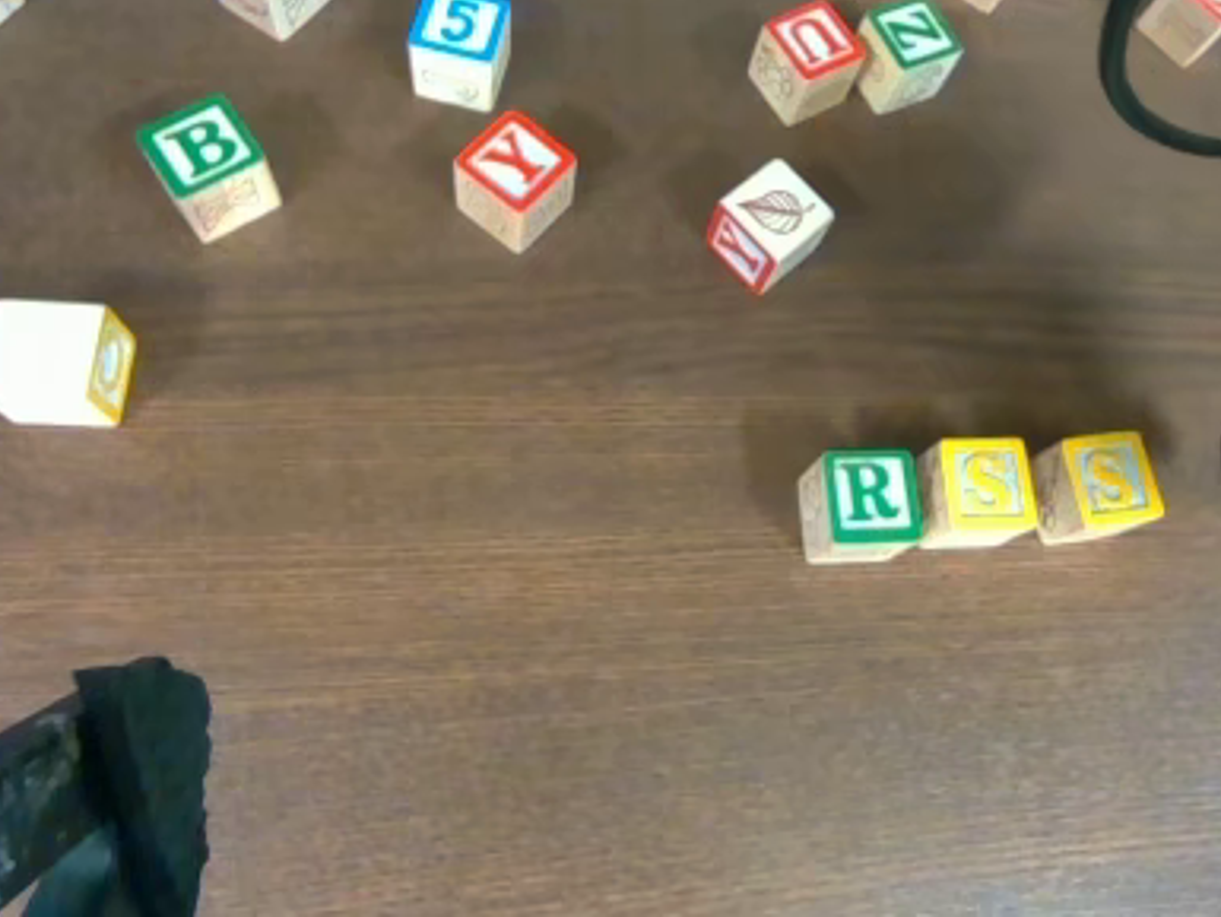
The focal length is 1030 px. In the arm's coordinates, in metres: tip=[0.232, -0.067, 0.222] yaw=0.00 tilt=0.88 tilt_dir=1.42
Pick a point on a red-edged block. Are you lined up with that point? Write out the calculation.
Red-edged block: at (512, 169)
Spot straight below the gripper: (568, 765)
Offset right in the image ≈ -0.032 m
Offset up in the image ≈ 0.184 m
Image right, in the arm's axes = (cos(yaw), sin(yaw)) = (cos(0.00), sin(0.00)) = (1.000, 0.000)
Image up, in the arm's axes = (-sin(yaw), cos(yaw)) = (0.000, 1.000)
Move = offset right × image right + offset up × image up = -0.032 × (1.000, 0.000) + 0.184 × (0.000, 1.000) = (-0.032, 0.184) m
New position = tip + move = (0.232, -0.067) + (-0.032, 0.184) = (0.200, 0.117) m
Distance to move = √((-0.032)² + 0.184²) = 0.187 m
Lined up (within 0.02 m)? 0.187 ≥ 0.02, so no
